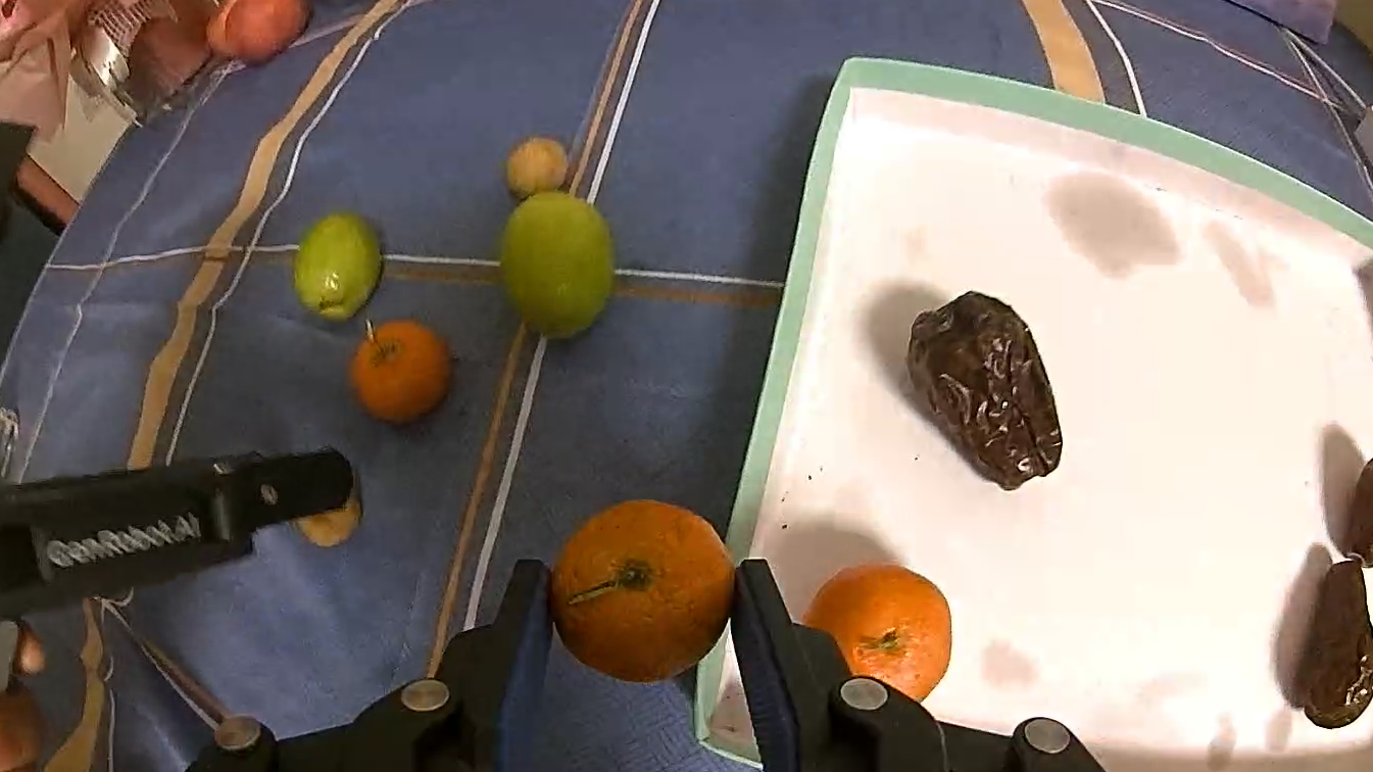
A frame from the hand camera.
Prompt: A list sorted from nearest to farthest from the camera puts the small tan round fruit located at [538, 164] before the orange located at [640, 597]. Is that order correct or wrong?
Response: wrong

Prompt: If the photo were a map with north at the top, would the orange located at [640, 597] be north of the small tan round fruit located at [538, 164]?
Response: no

